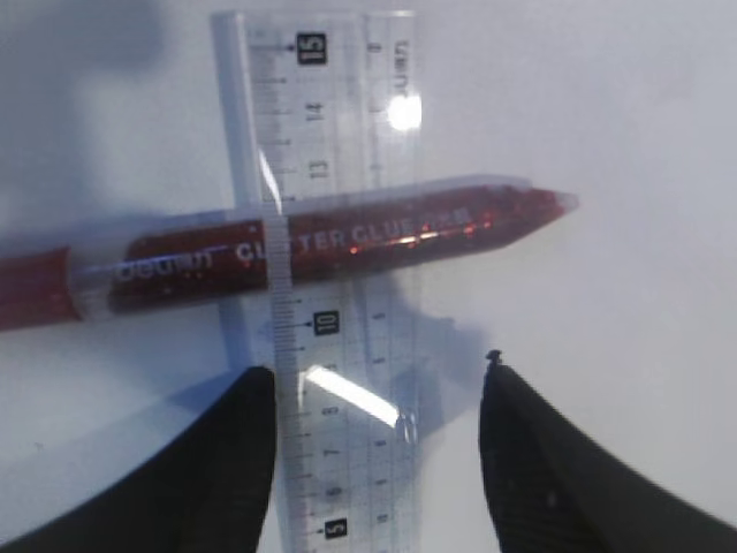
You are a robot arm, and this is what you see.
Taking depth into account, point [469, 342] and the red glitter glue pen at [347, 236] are 4.4 cm apart.
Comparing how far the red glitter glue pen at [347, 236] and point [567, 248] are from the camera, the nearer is the red glitter glue pen at [347, 236].
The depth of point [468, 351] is 13.1 cm.
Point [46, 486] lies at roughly 11.6 cm from the camera.
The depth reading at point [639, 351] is 14.1 cm.
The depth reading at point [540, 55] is 12.0 cm.
